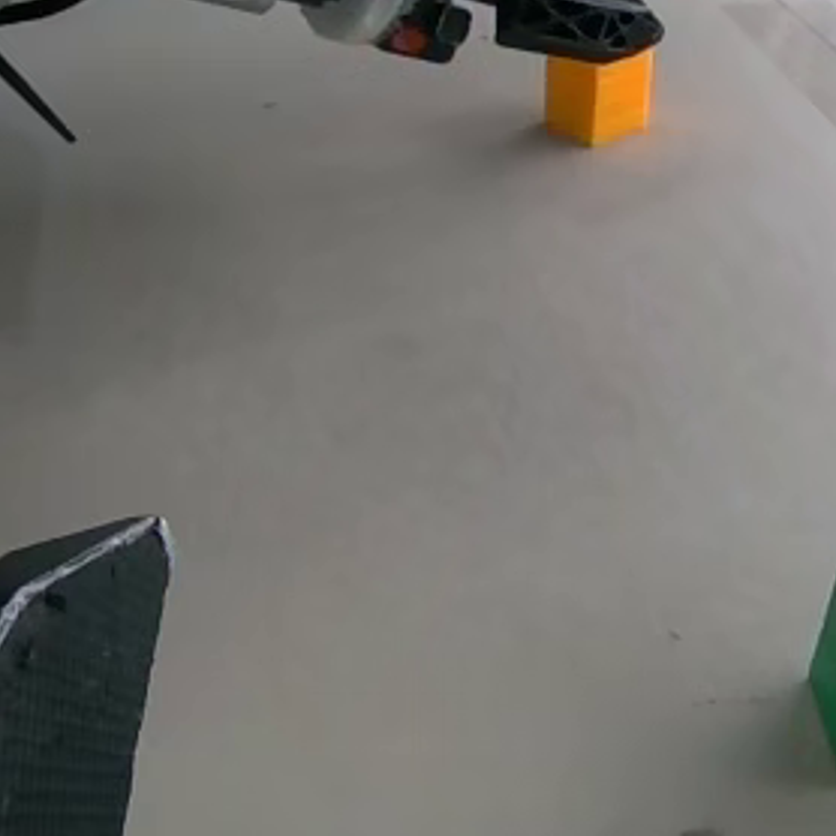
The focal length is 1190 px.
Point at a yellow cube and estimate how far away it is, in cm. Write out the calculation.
Position in the image: (596, 103)
Opposite edges: (545, 97), (651, 97)
Apparent size = 651 - 545 = 106 px
Physical size: about 4.3 cm
Depth = focal length * physical size / apparent size = 1190 * 4.3 / 106 = 48.3 cm
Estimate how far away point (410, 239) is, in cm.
42.3
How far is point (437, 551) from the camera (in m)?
0.30
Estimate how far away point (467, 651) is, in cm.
27.9
